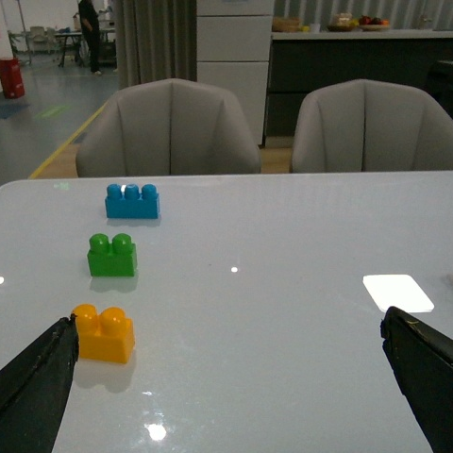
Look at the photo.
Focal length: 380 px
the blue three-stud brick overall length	0.097 m
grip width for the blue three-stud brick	0.061 m
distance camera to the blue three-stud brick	0.689 m
